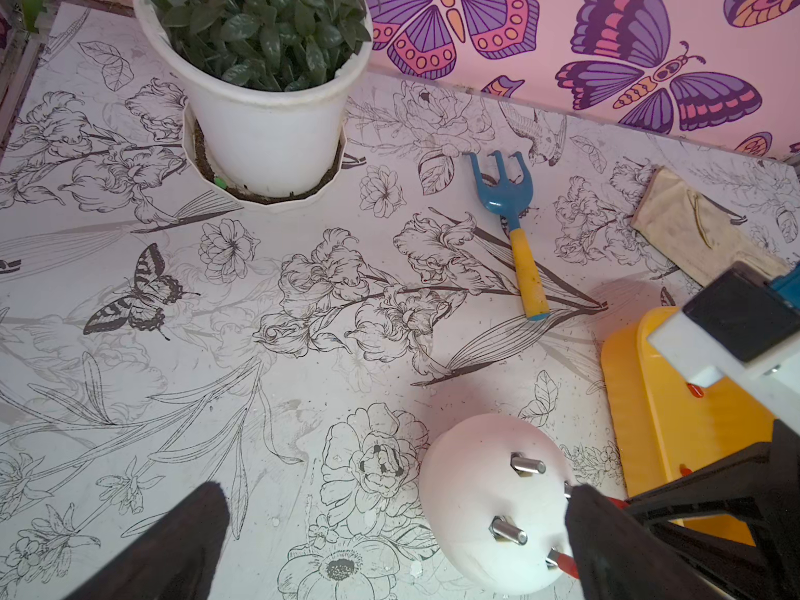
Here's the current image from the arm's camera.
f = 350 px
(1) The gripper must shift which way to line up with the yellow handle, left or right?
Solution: I'm going with right.
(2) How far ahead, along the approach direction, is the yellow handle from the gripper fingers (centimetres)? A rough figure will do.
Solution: Approx. 30 cm.
